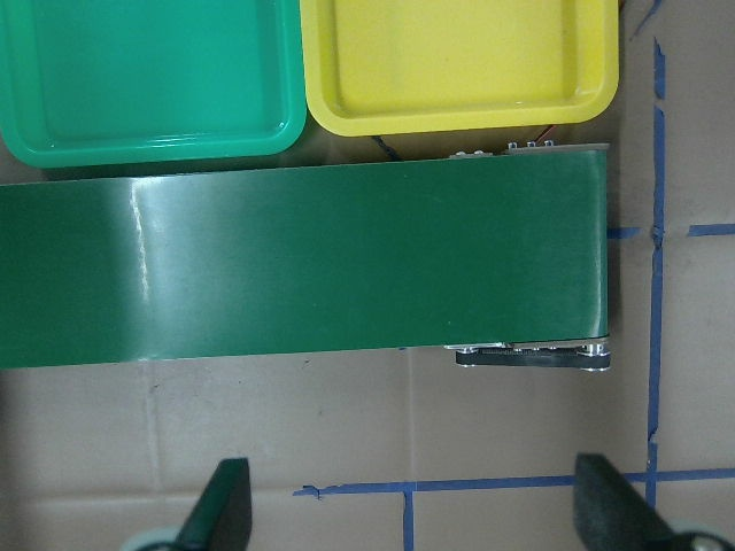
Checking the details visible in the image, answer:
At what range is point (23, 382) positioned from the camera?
51.0 centimetres

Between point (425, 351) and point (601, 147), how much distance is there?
23.5 cm

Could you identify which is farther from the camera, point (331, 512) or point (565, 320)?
point (331, 512)

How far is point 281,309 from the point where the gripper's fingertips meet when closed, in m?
0.28

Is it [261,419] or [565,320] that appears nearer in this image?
[565,320]

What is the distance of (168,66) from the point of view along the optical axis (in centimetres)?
47.2

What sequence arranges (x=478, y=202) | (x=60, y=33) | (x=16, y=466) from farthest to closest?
(x=16, y=466) > (x=60, y=33) > (x=478, y=202)

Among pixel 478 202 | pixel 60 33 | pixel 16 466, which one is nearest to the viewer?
pixel 478 202

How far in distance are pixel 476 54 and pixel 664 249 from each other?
0.25 m

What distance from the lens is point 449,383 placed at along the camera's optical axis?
0.51m

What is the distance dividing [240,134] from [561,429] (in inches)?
16.18

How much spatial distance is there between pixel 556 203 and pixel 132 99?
37.8cm

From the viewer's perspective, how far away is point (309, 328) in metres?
0.43

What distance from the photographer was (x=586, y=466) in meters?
0.14

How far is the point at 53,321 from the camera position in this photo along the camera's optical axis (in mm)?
426

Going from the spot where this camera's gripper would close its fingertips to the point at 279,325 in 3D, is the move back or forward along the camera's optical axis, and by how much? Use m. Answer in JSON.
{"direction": "forward", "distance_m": 0.270}

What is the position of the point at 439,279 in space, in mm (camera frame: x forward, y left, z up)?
(425, -52, -6)

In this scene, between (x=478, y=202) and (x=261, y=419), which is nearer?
(x=478, y=202)

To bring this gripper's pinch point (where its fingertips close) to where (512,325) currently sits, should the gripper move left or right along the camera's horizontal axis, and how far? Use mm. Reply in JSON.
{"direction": "right", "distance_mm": 101}

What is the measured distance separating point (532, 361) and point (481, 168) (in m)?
0.17

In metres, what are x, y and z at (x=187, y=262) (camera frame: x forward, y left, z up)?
(0.423, 0.149, 0.008)

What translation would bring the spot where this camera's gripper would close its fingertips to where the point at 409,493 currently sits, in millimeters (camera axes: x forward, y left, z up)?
(364, -24, -158)

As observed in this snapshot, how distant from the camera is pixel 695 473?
52.1 centimetres

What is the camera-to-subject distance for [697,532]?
1.734ft

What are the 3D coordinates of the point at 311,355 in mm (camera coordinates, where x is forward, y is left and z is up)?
(507, 60, -80)

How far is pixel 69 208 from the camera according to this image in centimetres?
41.6

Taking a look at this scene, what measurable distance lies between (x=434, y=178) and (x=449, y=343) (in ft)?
0.44
